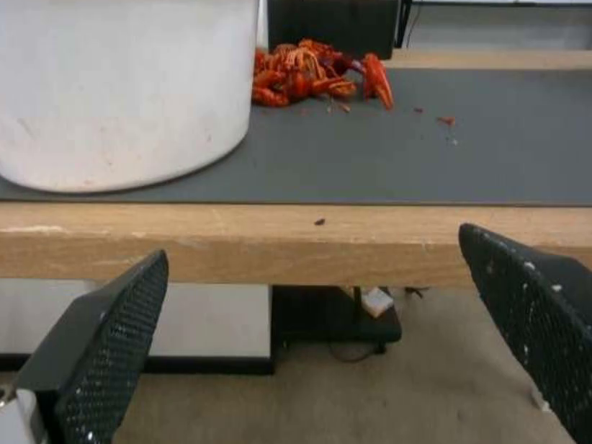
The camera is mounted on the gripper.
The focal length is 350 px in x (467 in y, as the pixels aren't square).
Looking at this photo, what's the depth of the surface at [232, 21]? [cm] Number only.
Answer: 21.0
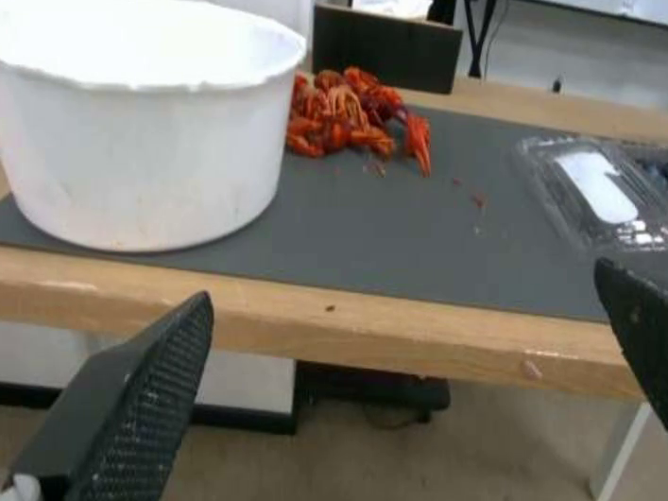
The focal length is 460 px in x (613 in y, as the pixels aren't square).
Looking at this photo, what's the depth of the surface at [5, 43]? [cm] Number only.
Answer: 33.1
